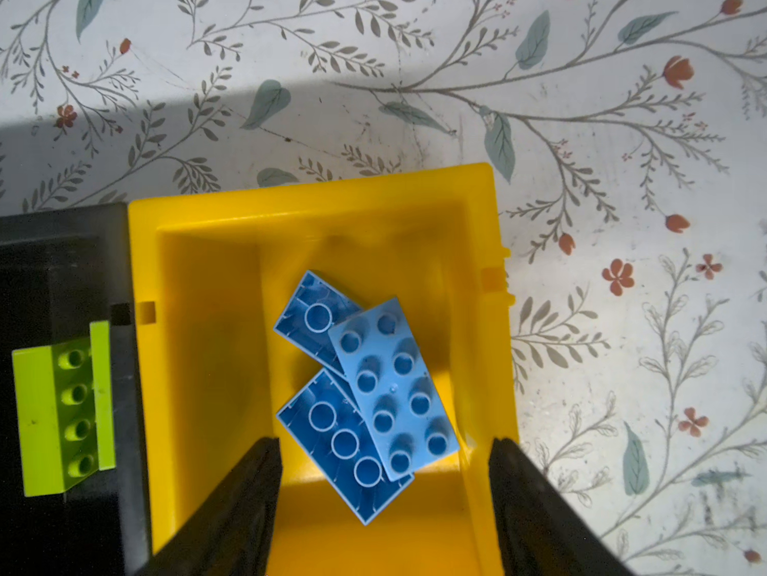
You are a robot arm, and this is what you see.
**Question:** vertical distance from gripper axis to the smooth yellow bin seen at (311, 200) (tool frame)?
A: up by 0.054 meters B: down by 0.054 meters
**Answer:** A

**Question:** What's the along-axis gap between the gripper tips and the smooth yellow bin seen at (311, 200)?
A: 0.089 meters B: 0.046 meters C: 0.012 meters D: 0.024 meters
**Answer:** B

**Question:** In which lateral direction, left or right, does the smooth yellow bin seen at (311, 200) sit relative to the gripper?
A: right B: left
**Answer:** B

